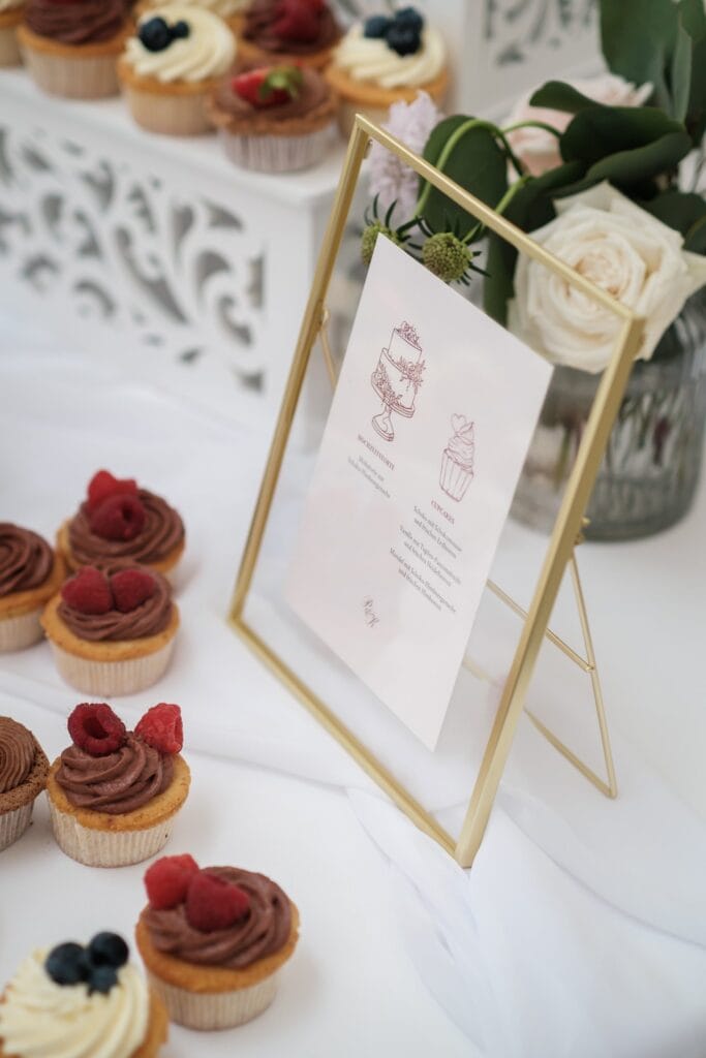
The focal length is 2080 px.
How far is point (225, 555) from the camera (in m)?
1.11
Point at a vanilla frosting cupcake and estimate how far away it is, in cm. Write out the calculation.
Location: (388, 64)
Opposite edges: (339, 94), (439, 33)
Size in the image = √((439 − 339)² + (94 − 33)²) = 117 px
Real size ≈ 6.6 cm
Depth = focal length × real size ÷ size in the image = 2080 × 6.6 ÷ 117 = 117.3 cm
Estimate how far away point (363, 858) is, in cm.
92.3
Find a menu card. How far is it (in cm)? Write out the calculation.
Location: (412, 487)
Opposite edges: (388, 707), (438, 279)
Size in the image = √((438 − 388)² + (707 − 279)²) = 431 px
Real size ≈ 18.8 cm
Depth = focal length × real size ÷ size in the image = 2080 × 18.8 ÷ 431 = 90.7 cm
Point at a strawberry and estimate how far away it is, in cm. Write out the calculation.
Location: (268, 86)
Opposite edges: (233, 89), (301, 82)
Size in the image = √((301 − 233)² + (89 − 82)²) = 68 px
Real size ≈ 3.8 cm
Depth = focal length × real size ÷ size in the image = 2080 × 3.8 ÷ 68 = 116.2 cm
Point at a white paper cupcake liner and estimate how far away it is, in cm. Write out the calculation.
Location: (215, 1004)
Opposite edges: (164, 1004), (271, 1001)
Size in the image = √((271 − 164)² + (1004 − 1001)²) = 107 px
Real size ≈ 4.3 cm
Depth = focal length × real size ÷ size in the image = 2080 × 4.3 ÷ 107 = 83.6 cm
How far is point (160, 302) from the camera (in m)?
1.31
